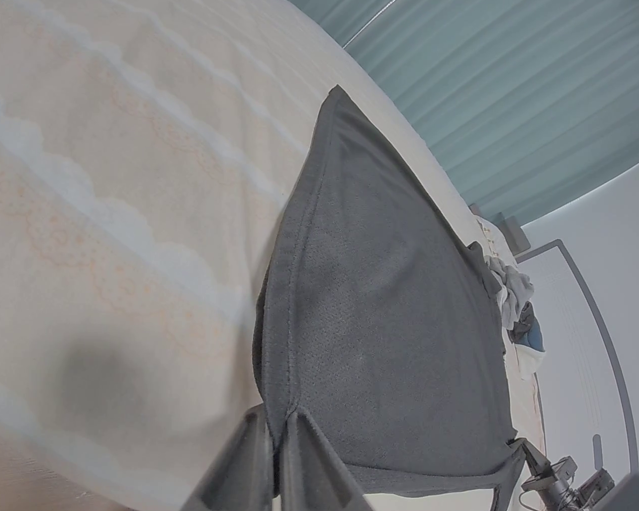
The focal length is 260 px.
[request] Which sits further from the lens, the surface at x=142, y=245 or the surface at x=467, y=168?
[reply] the surface at x=467, y=168
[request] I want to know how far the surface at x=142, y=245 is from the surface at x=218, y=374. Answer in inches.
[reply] approximately 2.2 in
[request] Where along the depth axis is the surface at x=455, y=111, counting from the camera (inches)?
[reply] approximately 55.0 in
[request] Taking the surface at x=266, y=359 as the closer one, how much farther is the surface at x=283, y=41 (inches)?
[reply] approximately 10.5 in
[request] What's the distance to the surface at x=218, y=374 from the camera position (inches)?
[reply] approximately 3.3 in
